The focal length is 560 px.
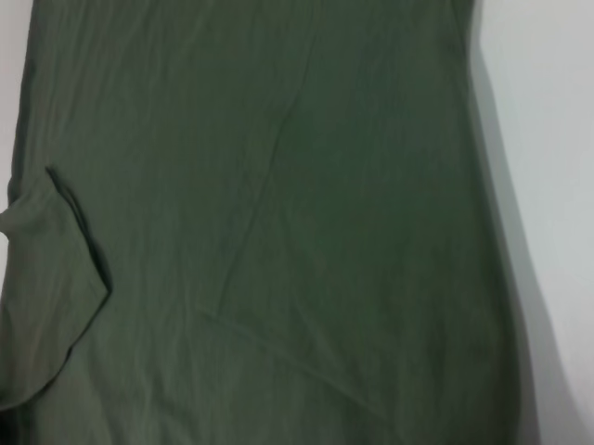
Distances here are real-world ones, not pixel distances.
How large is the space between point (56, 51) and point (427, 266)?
1.611 feet

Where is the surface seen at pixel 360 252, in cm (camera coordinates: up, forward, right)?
(-1.3, 25.1, 2.6)

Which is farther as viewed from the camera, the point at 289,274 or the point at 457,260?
the point at 289,274

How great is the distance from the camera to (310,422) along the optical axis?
253 millimetres

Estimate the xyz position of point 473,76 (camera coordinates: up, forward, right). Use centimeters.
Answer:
(6.1, 23.2, 7.0)

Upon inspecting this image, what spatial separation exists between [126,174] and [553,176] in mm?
307

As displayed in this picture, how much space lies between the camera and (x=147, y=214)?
387 mm

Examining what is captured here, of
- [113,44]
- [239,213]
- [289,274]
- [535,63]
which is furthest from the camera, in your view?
[113,44]

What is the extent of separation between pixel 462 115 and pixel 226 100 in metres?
0.164

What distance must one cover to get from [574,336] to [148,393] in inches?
9.84

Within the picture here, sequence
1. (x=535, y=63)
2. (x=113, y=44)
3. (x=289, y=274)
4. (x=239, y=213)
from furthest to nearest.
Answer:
(x=113, y=44), (x=239, y=213), (x=289, y=274), (x=535, y=63)

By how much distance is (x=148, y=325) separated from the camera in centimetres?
36.1

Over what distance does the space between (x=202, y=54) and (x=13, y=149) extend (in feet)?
1.044

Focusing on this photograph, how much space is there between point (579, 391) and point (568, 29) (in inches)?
5.06

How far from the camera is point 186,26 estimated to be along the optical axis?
39.6cm

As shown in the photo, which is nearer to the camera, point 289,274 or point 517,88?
point 517,88

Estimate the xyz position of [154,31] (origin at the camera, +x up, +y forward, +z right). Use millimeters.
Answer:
(146, 428, -111)

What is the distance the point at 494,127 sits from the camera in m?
0.222

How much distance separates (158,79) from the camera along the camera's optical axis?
41.0 centimetres

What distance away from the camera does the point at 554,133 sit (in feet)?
0.673

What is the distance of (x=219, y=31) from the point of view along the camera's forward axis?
36.4 cm

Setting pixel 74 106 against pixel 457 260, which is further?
pixel 74 106

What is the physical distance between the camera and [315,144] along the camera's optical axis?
284 mm
